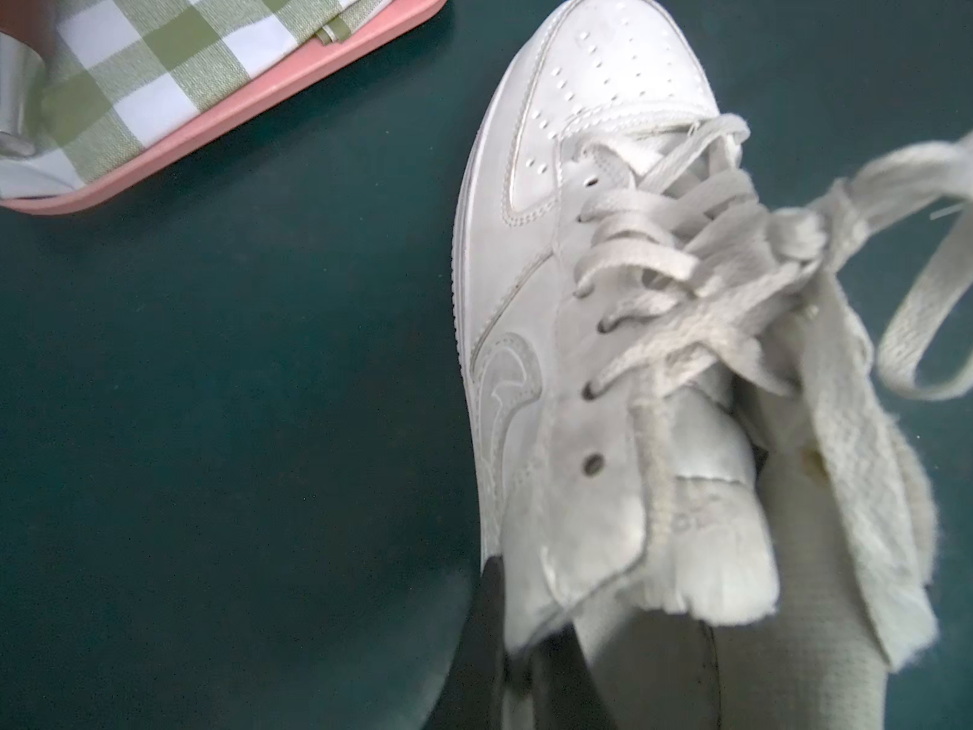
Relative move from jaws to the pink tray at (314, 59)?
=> Left 8.8 cm / up 11.6 cm / forward 14.6 cm.
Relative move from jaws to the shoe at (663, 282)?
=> Right 3.0 cm / up 6.2 cm / forward 2.2 cm.
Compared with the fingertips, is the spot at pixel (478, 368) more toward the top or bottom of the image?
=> Top.
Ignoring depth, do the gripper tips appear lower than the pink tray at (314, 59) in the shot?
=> Yes.
